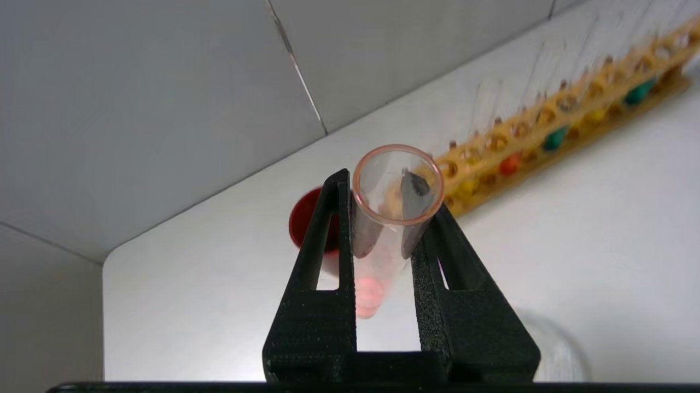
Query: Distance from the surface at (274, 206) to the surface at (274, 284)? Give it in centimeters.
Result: 11.4 cm
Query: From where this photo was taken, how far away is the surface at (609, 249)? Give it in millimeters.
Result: 368 mm
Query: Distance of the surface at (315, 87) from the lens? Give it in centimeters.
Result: 47.1 cm
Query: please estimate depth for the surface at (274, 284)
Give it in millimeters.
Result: 444 mm
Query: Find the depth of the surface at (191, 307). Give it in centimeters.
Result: 46.0 cm
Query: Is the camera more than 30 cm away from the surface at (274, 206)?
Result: Yep
